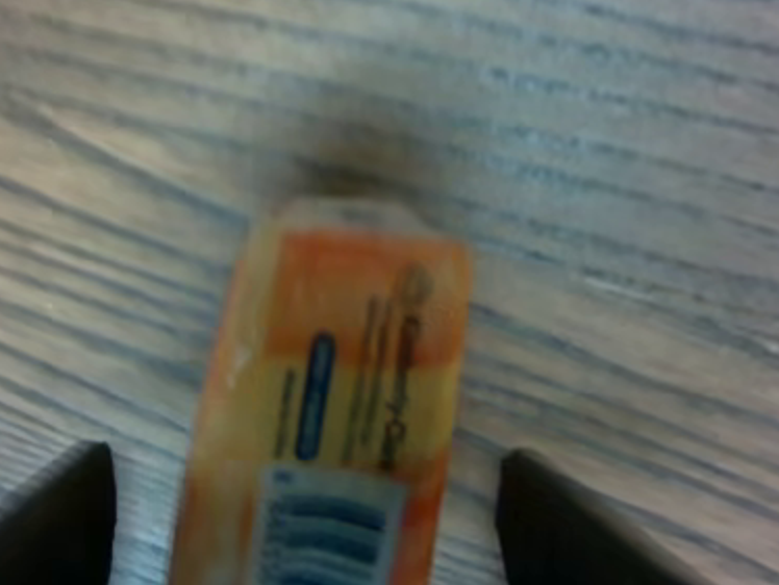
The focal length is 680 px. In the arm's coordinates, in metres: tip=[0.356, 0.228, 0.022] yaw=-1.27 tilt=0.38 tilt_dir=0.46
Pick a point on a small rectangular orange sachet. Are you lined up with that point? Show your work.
Small rectangular orange sachet: at (315, 475)
Spot straight below the gripper: (311, 480)
Error right in the image ≈ 0.002 m
Error up in the image ≈ 0.011 m
Image right, in the arm's axes = (cos(yaw), sin(yaw)) = (cos(-1.27), sin(-1.27)) = (0.296, -0.955)
Image up, in the arm's axes = (-sin(yaw), cos(yaw)) = (0.955, 0.296)
Move = error right * image right + error up * image up = 0.002 * (0.296, -0.955) + 0.011 * (0.955, 0.296) = (0.011, 0.001) m
New position = tip + move = (0.356, 0.228) + (0.011, 0.001) = (0.367, 0.229) m
Length of the move = sqrt(0.011^2 + 0.001^2) = 0.011 m
Lined up (within 0.02 m)? 0.011 < 0.02, so yes
